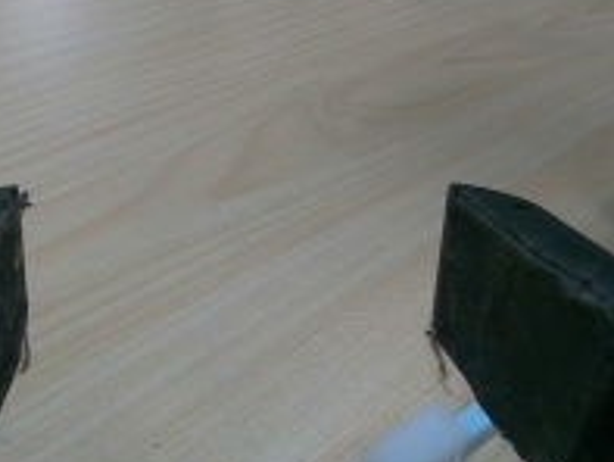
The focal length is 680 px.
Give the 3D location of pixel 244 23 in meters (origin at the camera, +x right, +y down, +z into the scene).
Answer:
(-0.031, -0.102, 0.326)

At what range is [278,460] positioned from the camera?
0.14 m

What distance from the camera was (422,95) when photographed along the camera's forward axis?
296 millimetres

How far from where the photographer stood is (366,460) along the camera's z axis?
143 millimetres

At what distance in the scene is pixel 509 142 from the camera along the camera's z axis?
276 millimetres

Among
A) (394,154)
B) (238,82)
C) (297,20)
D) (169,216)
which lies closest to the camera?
(169,216)

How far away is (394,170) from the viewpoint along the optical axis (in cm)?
24.4

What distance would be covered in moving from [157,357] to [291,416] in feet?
0.11

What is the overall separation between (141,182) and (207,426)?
0.297 feet

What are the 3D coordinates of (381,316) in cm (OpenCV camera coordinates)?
(1.8, 2.2, 18.7)

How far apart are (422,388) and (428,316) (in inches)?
1.01

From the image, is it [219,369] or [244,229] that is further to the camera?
[244,229]

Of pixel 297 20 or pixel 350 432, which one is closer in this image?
pixel 350 432

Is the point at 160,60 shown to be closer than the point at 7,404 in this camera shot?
No

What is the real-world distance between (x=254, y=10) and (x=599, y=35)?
0.19 metres

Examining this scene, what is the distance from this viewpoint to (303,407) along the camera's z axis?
0.16 metres

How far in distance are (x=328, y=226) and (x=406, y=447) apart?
0.08 meters

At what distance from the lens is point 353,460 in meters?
0.15

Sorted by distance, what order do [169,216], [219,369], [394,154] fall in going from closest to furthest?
[219,369] < [169,216] < [394,154]

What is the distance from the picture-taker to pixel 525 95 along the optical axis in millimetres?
312

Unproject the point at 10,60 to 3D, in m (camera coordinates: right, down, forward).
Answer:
(-0.121, -0.069, 0.256)

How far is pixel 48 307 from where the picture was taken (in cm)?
16.3

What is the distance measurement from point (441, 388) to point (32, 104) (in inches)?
6.60
